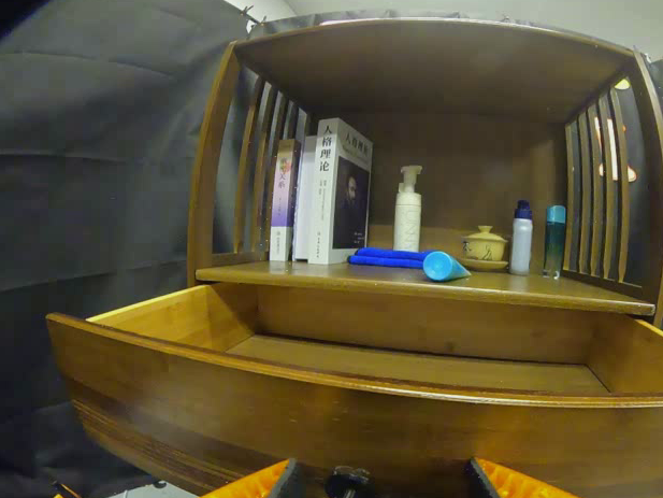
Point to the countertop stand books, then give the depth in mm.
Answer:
(331, 195), 536 mm

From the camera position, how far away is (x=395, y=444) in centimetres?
12.4

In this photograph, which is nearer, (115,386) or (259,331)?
(115,386)

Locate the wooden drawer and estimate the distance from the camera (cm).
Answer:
(428, 426), 12.0 cm

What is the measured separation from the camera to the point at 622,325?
0.285 metres

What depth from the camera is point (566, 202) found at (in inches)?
23.15

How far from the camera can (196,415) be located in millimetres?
160

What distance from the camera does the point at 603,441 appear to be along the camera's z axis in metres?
0.095

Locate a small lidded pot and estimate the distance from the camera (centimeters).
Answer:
(484, 245), 52.1 centimeters

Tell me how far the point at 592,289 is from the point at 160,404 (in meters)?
0.465

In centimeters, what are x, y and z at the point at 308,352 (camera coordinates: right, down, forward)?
(-3.2, 15.2, 44.1)

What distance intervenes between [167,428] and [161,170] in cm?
101.1

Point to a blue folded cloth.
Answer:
(390, 254)

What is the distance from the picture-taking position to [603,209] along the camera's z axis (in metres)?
0.401

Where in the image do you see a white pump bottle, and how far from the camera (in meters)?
(408, 208), 0.586 meters

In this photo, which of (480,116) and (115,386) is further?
(480,116)

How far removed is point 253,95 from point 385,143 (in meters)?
0.314

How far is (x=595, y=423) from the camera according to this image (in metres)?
0.097

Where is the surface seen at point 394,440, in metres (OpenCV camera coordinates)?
(0.025, 0.091, 0.124)

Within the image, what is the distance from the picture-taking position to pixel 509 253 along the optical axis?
0.529 meters

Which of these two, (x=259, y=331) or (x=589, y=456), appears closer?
(x=589, y=456)

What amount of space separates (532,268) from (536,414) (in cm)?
55.5
